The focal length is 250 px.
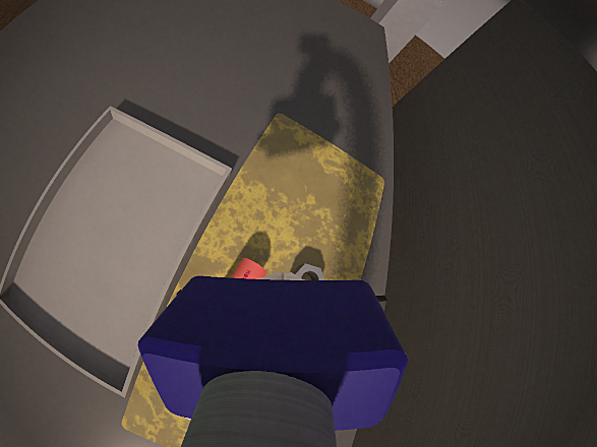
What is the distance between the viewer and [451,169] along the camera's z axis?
0.66 metres

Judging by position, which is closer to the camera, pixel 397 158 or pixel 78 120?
pixel 78 120

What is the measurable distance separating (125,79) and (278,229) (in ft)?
1.16

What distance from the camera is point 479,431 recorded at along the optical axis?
0.29 m

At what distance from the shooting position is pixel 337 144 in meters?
0.41

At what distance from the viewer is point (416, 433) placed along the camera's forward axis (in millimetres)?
421

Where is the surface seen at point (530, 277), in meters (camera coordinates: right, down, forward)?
(0.465, 0.111, 0.345)

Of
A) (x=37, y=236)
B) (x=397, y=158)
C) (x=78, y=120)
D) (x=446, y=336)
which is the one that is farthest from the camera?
(x=397, y=158)

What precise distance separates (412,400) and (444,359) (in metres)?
0.14

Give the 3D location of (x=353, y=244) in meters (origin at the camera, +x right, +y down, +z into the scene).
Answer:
(0.082, 0.031, 0.368)

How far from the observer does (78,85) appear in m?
0.26

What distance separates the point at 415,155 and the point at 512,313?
2.142 ft

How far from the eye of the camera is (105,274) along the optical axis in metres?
0.23

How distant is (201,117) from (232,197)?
137 mm

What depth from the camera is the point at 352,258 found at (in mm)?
360

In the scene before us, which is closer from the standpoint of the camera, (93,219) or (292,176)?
(93,219)

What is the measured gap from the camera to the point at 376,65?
574 millimetres
